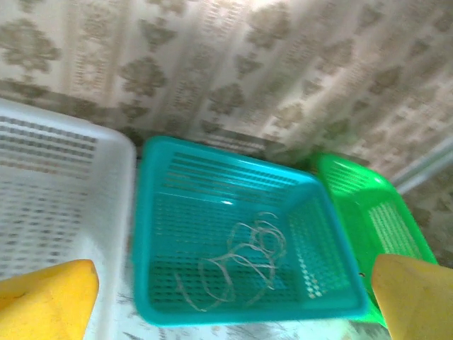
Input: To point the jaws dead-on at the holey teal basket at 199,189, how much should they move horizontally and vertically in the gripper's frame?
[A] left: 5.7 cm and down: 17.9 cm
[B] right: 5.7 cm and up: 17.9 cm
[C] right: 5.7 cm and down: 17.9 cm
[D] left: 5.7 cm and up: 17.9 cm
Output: A
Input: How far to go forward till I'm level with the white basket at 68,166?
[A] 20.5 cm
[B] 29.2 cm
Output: B
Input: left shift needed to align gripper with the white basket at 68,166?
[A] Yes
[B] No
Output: A
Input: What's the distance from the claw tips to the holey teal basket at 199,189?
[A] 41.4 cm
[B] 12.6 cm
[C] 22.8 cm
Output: A
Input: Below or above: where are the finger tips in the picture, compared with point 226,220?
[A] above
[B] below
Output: B
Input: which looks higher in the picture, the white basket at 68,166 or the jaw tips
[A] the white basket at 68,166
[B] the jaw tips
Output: A
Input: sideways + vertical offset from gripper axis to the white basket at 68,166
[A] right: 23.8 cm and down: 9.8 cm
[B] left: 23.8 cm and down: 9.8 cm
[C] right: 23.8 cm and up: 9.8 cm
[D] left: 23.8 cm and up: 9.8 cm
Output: B
